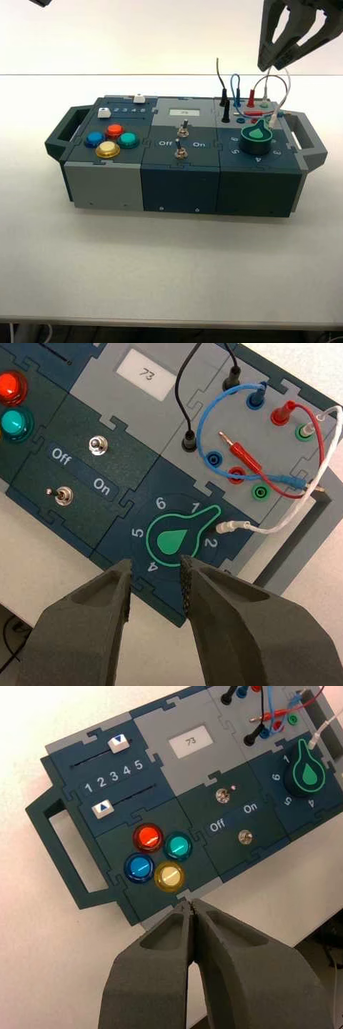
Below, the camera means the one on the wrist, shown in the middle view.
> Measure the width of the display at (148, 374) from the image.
25mm
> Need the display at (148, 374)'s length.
48mm
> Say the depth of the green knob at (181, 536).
237mm
